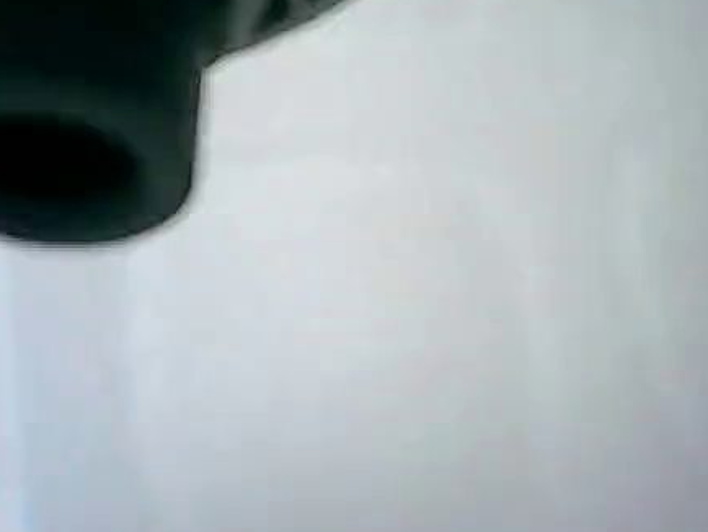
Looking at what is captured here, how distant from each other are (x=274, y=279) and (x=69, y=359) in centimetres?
7.1

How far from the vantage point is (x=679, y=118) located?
0.668 ft

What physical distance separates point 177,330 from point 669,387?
153 millimetres

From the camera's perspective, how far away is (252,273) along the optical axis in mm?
226

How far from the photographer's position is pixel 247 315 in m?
0.23

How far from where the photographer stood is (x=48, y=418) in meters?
0.24

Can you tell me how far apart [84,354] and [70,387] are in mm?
12

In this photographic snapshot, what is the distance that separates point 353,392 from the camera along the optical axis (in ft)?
0.76

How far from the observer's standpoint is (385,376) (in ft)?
0.76

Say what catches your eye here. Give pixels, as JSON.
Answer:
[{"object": "black sleeve", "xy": [39, 121]}]

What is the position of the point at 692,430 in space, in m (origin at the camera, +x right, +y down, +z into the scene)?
(0.105, 0.051, 0.227)

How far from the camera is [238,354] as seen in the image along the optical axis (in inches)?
9.18

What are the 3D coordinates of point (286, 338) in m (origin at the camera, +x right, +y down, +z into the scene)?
(-0.021, 0.022, 0.230)

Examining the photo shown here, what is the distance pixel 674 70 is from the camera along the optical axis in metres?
0.20
